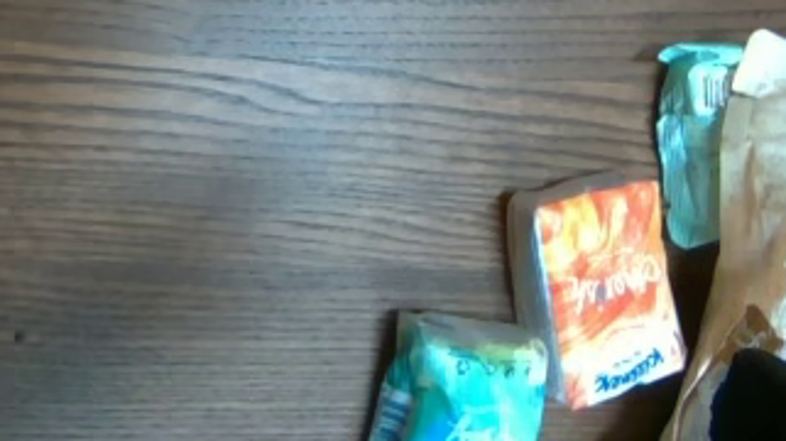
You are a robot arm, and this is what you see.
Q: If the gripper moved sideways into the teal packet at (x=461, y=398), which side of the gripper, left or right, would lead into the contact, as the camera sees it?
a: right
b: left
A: a: right
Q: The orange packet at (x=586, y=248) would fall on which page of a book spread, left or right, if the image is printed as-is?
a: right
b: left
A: a: right
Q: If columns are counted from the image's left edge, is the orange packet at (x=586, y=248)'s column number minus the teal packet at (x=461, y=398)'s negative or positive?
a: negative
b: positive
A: b: positive
